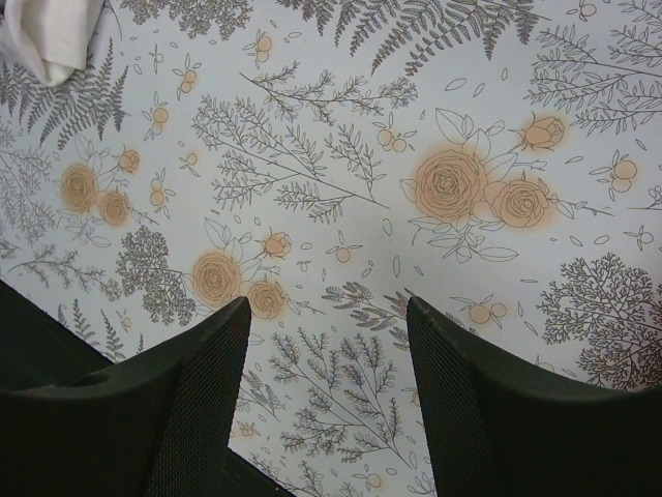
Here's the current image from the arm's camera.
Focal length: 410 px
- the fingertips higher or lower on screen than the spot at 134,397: higher
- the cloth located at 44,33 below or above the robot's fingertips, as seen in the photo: above
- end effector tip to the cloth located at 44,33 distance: 317 millimeters
